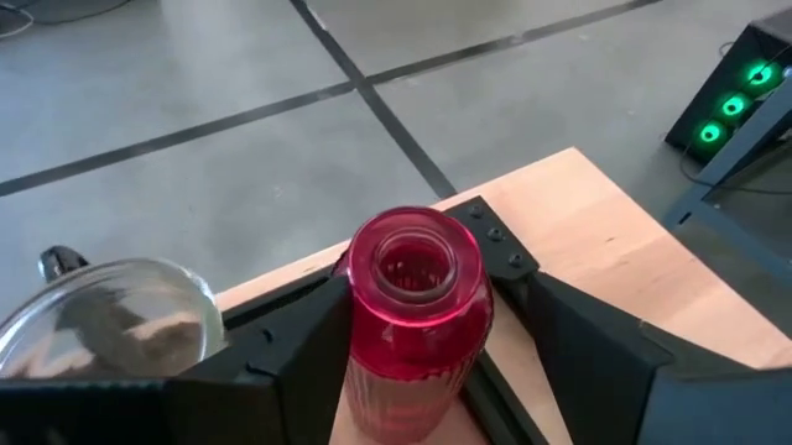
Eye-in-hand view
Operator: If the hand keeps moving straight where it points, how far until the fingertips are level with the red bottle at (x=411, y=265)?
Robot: 0.9 centimeters
